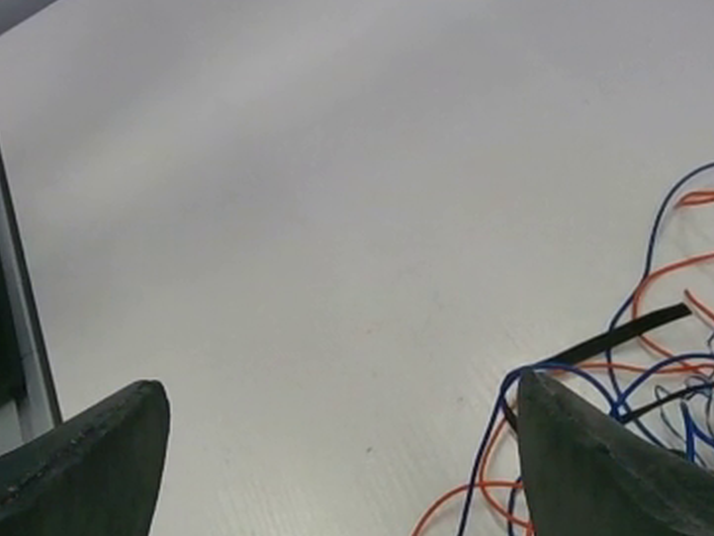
Query: Which is closest to the camera between the spot at column 78, row 10 and the spot at column 473, row 374?
(A) the spot at column 473, row 374 (B) the spot at column 78, row 10
Result: (A)
Query: How far do you reckon the spot at column 184, row 32 is from the spot at column 517, row 145?
(A) 1.172 meters (B) 0.278 meters (C) 0.726 meters (D) 0.450 meters
Result: (B)
Query: How far off is the spot at column 711, row 438 from whoever took this picture?
(A) 0.136 meters (B) 0.292 meters (C) 0.628 meters
Result: (B)
Query: For this image, is the spot at column 544, row 192 less than 0.7 meters away from the camera?
(A) No (B) Yes
Result: (B)
Query: What is the distance between the camera and the spot at column 517, row 145?
(A) 0.098 meters (B) 0.198 meters (C) 0.402 meters
Result: (C)
Query: Let me know the depth of the spot at column 309, row 523.
(A) 0.328 meters (B) 0.686 meters
Result: (A)
Query: how far away is the spot at column 309, row 523 from the spot at column 711, row 438
(A) 0.032 meters (B) 0.164 meters (C) 0.056 meters (D) 0.096 meters
Result: (B)
